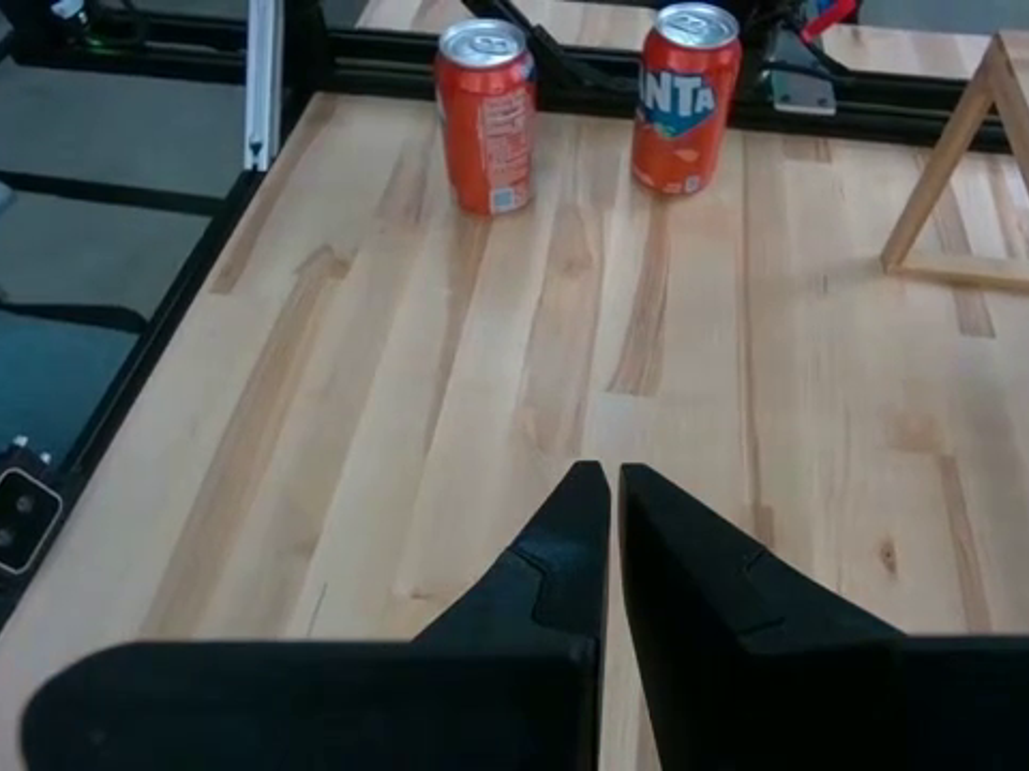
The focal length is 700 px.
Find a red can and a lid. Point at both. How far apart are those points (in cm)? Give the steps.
Red can: pixel (689, 61), depth ≈ 44.2 cm
Lid: pixel (481, 41), depth ≈ 43.7 cm
Gap in the image plane ≈ 13.2 cm
Depth gap = 44.2 − 43.7 = 0.5 cm
Total distance = √(gap in the image plane² + depth gap²) = √(13.2² + 0.5²) = 13.2 cm
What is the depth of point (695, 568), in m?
0.07
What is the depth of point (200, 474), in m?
0.40
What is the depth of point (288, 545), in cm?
37.3
